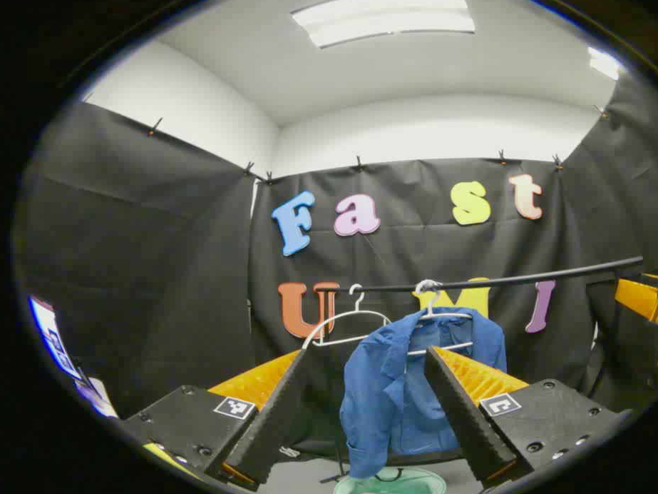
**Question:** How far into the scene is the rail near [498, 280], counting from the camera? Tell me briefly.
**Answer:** 334 mm, roughly.

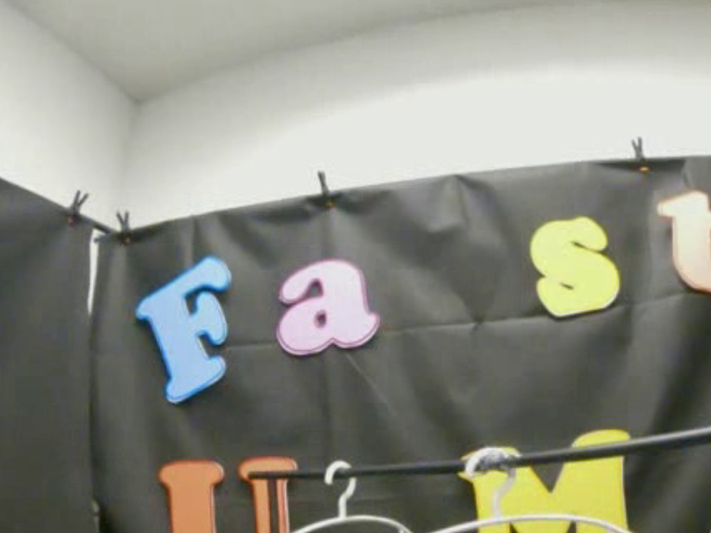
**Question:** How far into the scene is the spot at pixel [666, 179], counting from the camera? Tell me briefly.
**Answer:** 1166 mm, roughly.

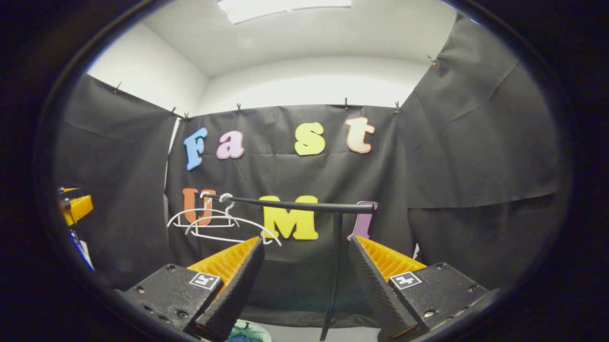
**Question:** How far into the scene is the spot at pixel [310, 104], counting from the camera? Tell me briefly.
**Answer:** 1194 mm, roughly.

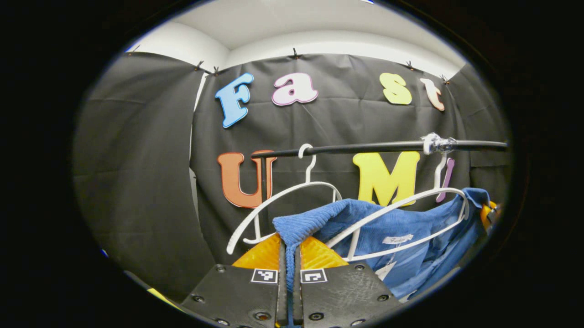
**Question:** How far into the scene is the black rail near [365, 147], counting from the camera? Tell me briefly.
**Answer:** 210 mm, roughly.

